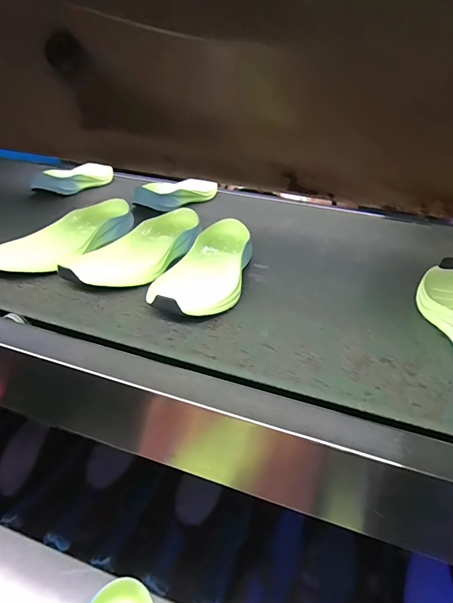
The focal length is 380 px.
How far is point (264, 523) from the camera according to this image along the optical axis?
2.242 feet

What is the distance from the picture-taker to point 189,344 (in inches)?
16.48

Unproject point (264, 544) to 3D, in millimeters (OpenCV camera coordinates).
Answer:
(68, 431, 672)

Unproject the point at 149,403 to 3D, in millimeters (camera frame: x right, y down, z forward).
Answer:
(-166, 219, 816)

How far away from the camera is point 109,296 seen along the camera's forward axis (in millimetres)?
498

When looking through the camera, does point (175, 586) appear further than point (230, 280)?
Yes

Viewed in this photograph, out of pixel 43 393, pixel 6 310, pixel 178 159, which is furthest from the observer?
pixel 43 393

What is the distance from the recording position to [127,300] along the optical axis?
0.491 metres

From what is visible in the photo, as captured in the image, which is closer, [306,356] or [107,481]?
[306,356]

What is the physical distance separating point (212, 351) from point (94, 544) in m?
0.505

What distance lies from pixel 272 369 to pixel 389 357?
0.139 meters

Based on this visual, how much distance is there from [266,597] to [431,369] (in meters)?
0.504

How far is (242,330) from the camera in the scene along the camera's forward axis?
0.457 metres

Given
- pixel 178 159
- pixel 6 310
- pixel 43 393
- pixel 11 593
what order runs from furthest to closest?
1. pixel 43 393
2. pixel 11 593
3. pixel 6 310
4. pixel 178 159

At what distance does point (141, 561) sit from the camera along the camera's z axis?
2.125 feet

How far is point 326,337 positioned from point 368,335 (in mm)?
56

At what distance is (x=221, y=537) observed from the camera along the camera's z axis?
0.666m

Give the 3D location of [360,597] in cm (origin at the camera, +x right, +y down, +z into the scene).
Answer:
(21.8, 48.0, 61.3)

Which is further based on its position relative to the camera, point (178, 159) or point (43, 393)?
point (43, 393)

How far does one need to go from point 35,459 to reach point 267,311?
62.3 centimetres

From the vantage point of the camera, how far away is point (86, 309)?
472mm

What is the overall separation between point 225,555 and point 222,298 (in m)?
0.484

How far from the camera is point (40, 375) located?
766mm
